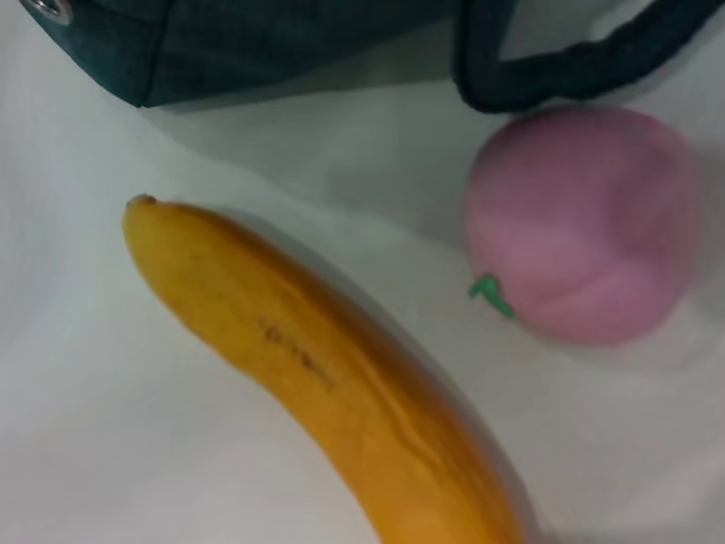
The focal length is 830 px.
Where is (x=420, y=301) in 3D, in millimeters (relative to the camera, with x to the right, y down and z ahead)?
(19, 10, 275)

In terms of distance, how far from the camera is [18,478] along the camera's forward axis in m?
0.276

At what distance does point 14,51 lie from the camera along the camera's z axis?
12.06 inches

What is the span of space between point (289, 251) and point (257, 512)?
84 millimetres

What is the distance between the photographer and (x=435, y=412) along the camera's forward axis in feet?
0.789

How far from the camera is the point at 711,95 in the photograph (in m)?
0.279

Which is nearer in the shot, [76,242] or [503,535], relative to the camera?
[503,535]

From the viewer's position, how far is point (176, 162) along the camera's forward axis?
290mm

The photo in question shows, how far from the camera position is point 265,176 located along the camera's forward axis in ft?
0.938

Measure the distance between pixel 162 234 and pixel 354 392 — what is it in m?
0.079

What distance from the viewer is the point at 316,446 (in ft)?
0.882

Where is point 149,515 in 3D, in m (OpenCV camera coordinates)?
(-0.068, 0.078, 0.269)

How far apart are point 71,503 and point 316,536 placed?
0.264 feet

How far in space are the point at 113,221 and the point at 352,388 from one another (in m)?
0.110

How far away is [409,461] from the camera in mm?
232

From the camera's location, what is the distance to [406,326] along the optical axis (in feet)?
0.898

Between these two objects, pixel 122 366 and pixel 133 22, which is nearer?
pixel 133 22

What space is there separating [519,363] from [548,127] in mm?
76

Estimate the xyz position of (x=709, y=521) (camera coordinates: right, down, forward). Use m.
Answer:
(0.104, 0.074, 0.255)

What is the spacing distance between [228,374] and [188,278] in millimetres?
40
